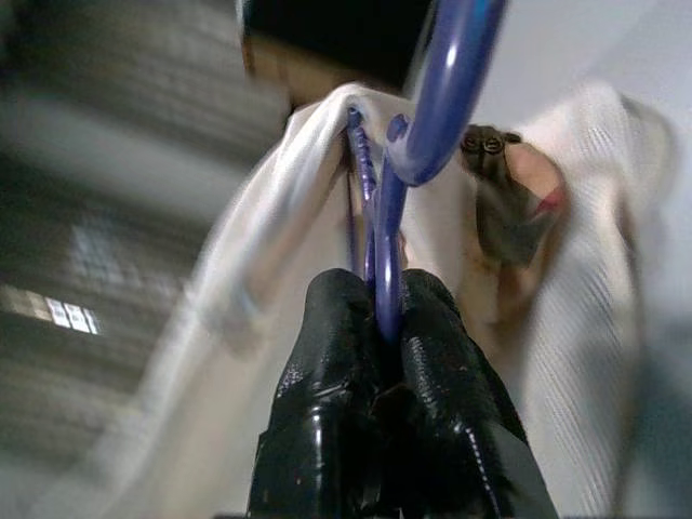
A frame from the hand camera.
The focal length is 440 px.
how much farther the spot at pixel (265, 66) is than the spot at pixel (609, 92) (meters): 0.656
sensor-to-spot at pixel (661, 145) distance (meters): 0.212
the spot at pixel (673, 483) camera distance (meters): 0.156
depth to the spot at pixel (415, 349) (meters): 0.067
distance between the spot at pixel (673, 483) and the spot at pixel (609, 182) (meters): 0.150
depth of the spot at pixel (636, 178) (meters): 0.220
